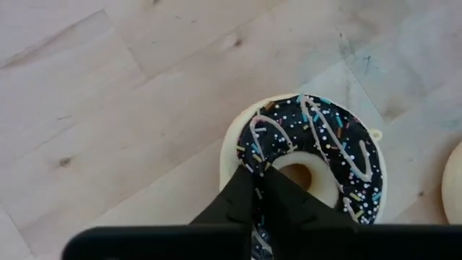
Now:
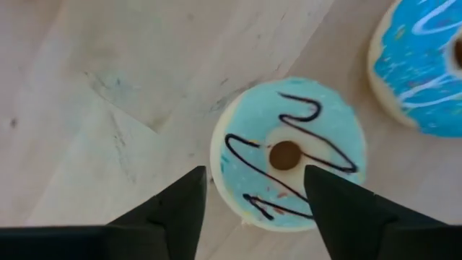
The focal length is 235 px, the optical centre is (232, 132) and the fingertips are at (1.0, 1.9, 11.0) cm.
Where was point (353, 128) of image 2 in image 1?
out of view
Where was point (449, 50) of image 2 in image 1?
out of view
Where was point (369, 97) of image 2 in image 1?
out of view
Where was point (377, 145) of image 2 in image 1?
out of view
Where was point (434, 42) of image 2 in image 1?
out of view
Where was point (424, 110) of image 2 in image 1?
out of view
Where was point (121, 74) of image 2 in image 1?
[375, 51]
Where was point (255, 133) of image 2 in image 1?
out of view
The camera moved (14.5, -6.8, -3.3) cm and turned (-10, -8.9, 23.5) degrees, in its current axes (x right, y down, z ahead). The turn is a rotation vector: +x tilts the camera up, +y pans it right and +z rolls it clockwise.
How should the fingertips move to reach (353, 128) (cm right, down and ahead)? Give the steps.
Same point in image 1: out of view, so can't triangulate
Depth ≈ 11.7 cm
Right of the camera = (x − centre x) × depth ÷ focal length = (353 − 232) × 11.7 ÷ 235 = 6.0 cm
Down from the camera = (y − centre y) × depth ÷ focal length = (128 − 132) × 11.7 ÷ 235 = -0.2 cm
Offset = (right, down, depth) − fingertips = (6.0, -0.2, 11.7) − (1.0, 1.9, 11.0) = (5.0, -2.1, 0.7) cm
Between the fingers? no
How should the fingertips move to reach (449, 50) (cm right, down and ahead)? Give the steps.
Same point in image 1: out of view, so can't triangulate
Depth ≈ 10.6 cm
Right of the camera = (x − centre x) × depth ÷ focal length = (449 − 232) × 10.6 ÷ 235 = 9.8 cm
Down from the camera = (y − centre y) × depth ÷ focal length = (50 − 132) × 10.6 ÷ 235 = -3.7 cm
Offset = (right, down, depth) − fingertips = (9.8, -3.7, 10.6) − (1.0, 1.9, 11.0) = (8.8, -5.6, -0.4) cm
Between the fingers? no
